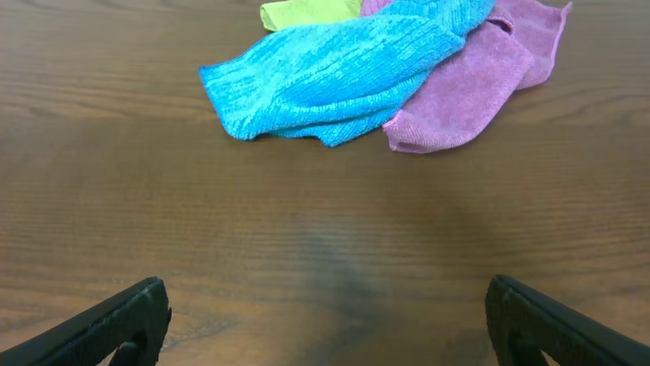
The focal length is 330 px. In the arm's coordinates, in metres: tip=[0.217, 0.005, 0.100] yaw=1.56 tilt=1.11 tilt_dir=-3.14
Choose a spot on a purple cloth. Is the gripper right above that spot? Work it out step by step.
Purple cloth: pixel (504, 62)
Spot straight below the gripper: below the image
Error right in the image ≈ 0.174 m
Error up in the image ≈ 0.262 m
Image right, in the arm's axes = (cos(yaw), sin(yaw)) = (cos(1.56), sin(1.56)) = (0.011, 1.000)
Image up, in the arm's axes = (-sin(yaw), cos(yaw)) = (-1.000, 0.011)
Move = error right × image right + error up × image up = 0.174 × (0.011, 1.000) + 0.262 × (-1.000, 0.011) = (-0.260, 0.177) m
Target = tip + move = (0.217, 0.005) + (-0.260, 0.177) = (-0.043, 0.182) m
Length of the move = √((-0.260)² + 0.177²) = 0.315 m
Lined up (within 0.02 m)? 0.315 ≥ 0.02, so no
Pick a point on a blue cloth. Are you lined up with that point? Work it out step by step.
Blue cloth: pixel (326, 77)
Spot straight below the gripper: below the image
Error right in the image ≈ 0.001 m
Error up in the image ≈ 0.201 m
Image right, in the arm's axes = (cos(yaw), sin(yaw)) = (cos(1.56), sin(1.56)) = (0.011, 1.000)
Image up, in the arm's axes = (-sin(yaw), cos(yaw)) = (-1.000, 0.011)
Move = error right × image right + error up × image up = 0.001 × (0.011, 1.000) + 0.201 × (-1.000, 0.011) = (-0.201, 0.003) m
Target = tip + move = (0.217, 0.005) + (-0.201, 0.003) = (0.016, 0.008) m
Length of the move = √((-0.201)² + 0.003²) = 0.201 m
Lined up (within 0.02 m)? 0.201 ≥ 0.02, so no
